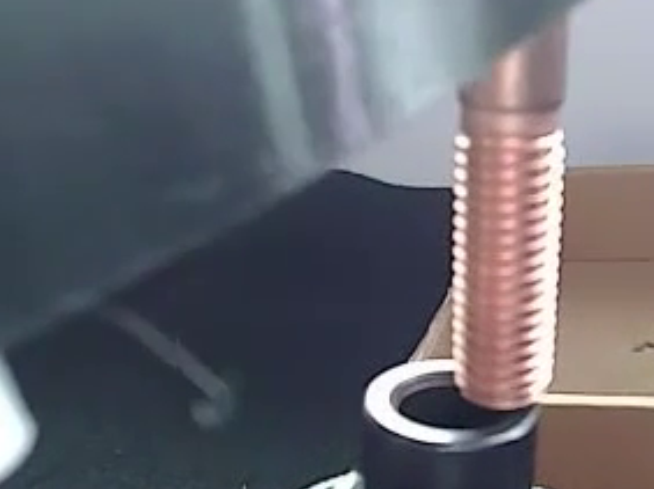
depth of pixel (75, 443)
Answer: About 41.2 cm
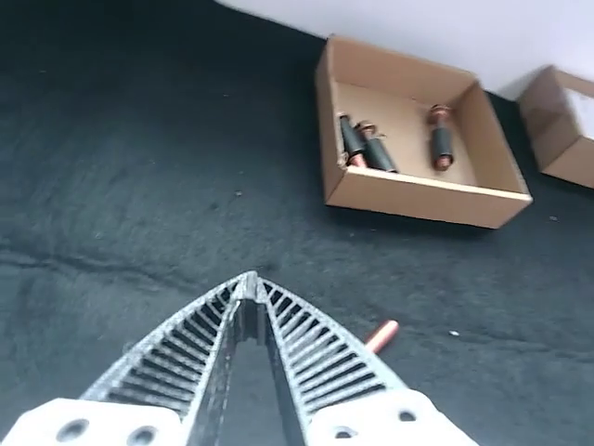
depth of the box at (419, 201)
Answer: About 29.7 cm
